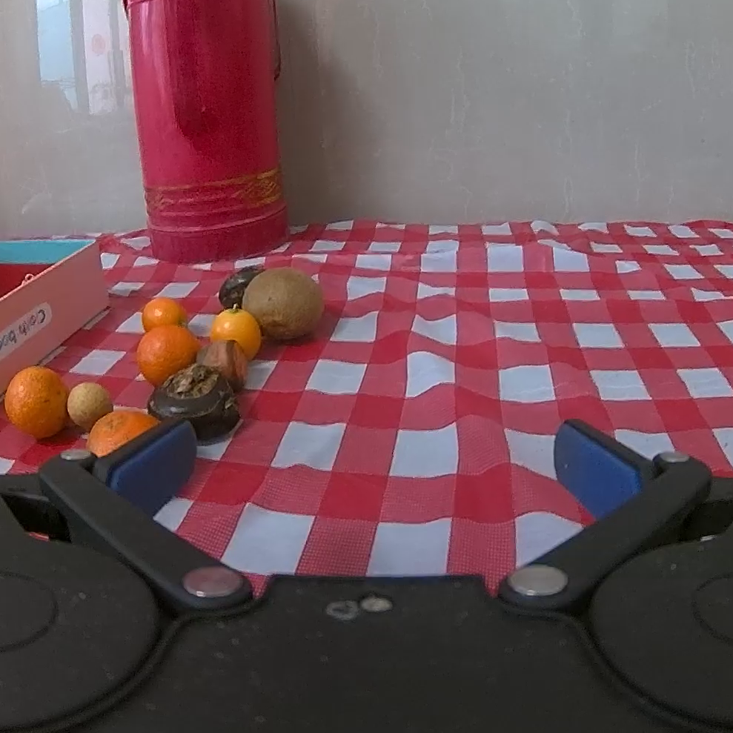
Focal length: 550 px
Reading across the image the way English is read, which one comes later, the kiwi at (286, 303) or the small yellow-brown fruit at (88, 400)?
The kiwi
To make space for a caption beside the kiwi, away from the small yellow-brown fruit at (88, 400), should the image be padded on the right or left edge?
Right
